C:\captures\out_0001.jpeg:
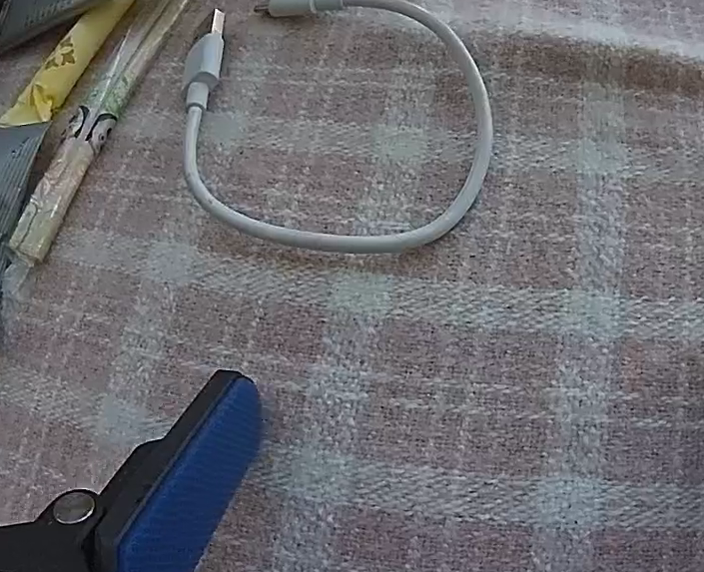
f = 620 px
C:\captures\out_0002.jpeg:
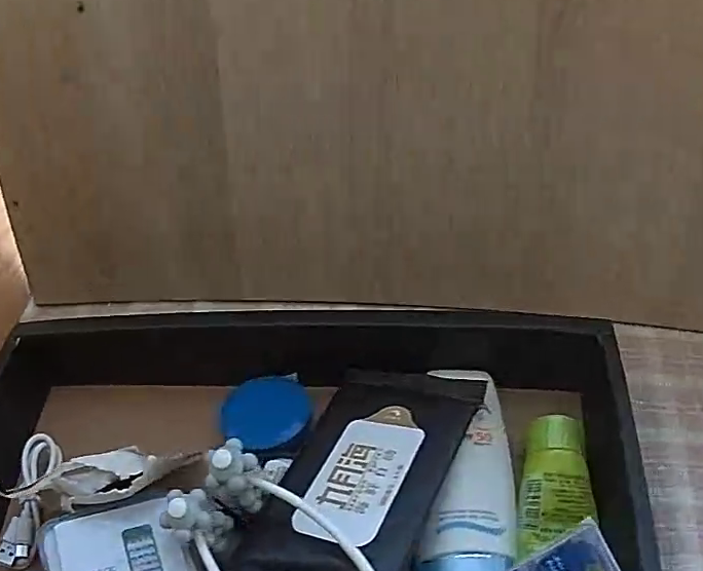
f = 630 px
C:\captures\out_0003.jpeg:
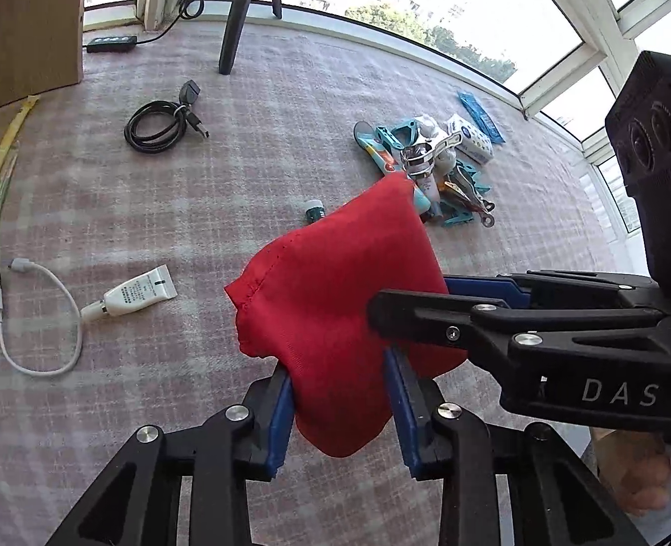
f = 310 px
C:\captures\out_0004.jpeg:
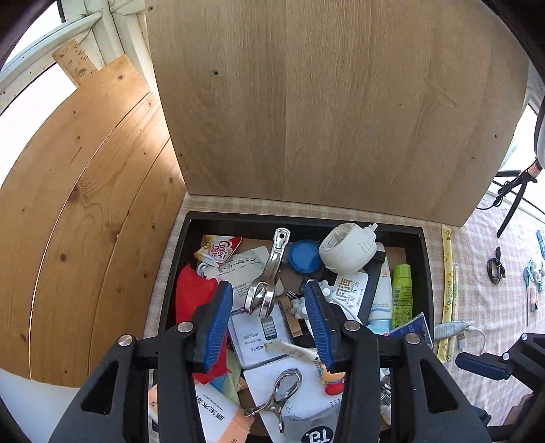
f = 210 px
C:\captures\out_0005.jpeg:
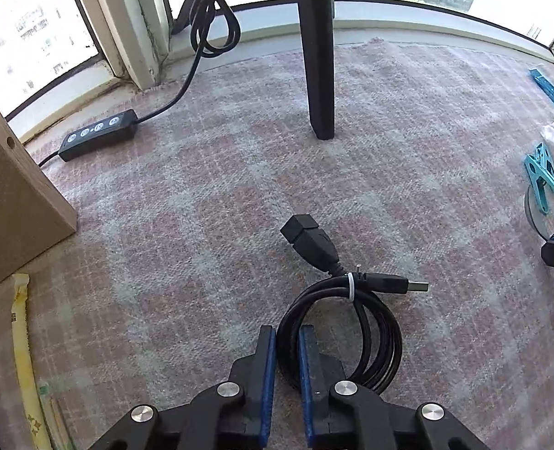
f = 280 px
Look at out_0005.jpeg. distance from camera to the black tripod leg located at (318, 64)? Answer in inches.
5.4 inches
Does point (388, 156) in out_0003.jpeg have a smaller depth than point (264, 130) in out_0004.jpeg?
no
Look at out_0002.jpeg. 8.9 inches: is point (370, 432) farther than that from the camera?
yes
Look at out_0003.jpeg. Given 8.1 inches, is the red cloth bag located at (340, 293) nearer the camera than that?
yes
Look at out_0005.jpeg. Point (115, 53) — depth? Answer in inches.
6.8 inches
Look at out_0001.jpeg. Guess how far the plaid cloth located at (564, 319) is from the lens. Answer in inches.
4.7 inches
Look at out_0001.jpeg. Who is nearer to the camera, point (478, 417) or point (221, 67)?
point (478, 417)
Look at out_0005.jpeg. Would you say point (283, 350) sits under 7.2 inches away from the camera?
yes
